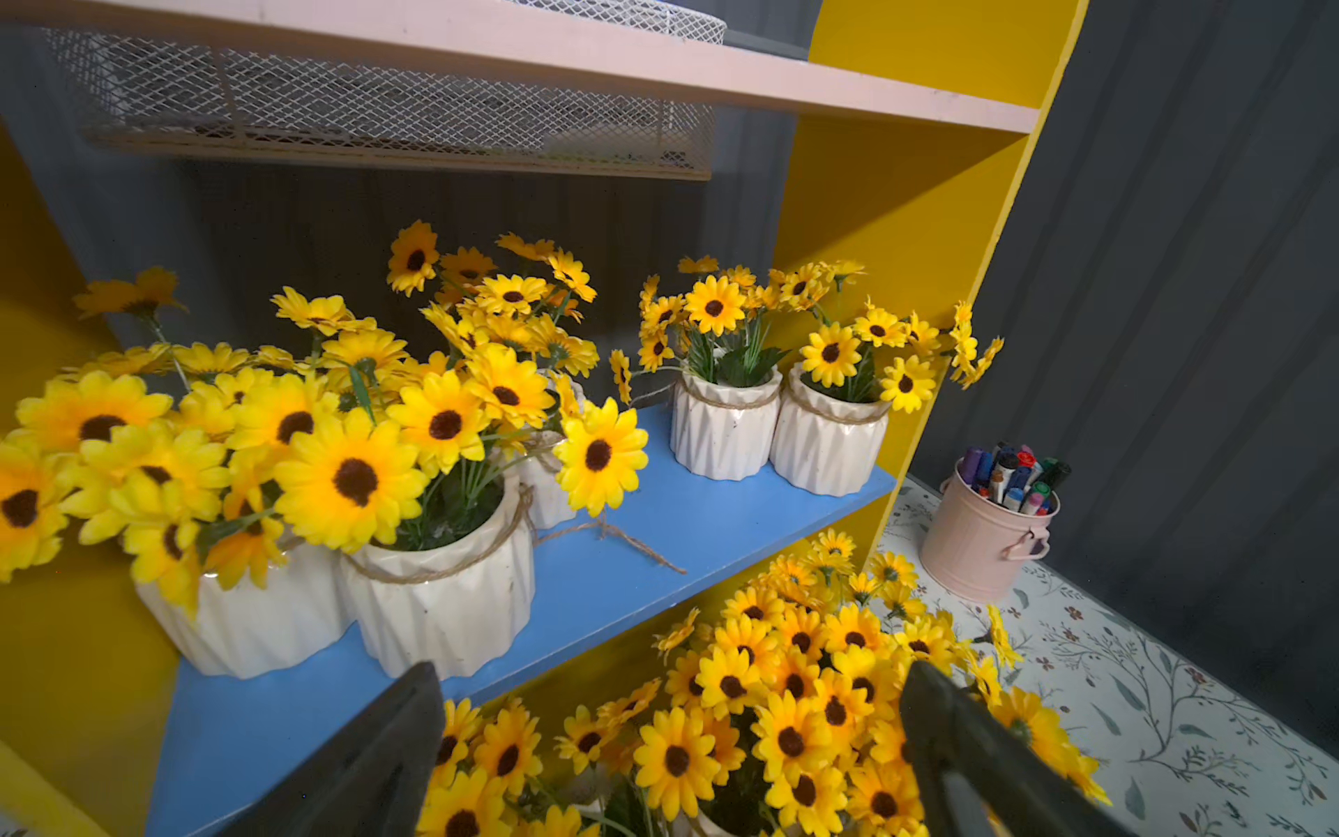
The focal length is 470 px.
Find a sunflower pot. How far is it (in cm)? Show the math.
Pixel: (830, 434)
Edges: (778, 418), (876, 453)
Apparent size = √((876 − 778)² + (453 − 418)²) = 104 px
Actual size ≈ 8.2 cm
Distance from the camera = focal length × actual size ÷ apparent size = 470 × 8.2 ÷ 104 = 37.1 cm
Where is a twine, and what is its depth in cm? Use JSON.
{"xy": [374, 573], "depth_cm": 20.8}
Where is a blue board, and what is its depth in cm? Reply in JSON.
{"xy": [244, 727], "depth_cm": 21.6}
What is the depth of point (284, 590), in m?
0.222
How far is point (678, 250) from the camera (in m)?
0.585
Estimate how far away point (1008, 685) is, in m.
0.424
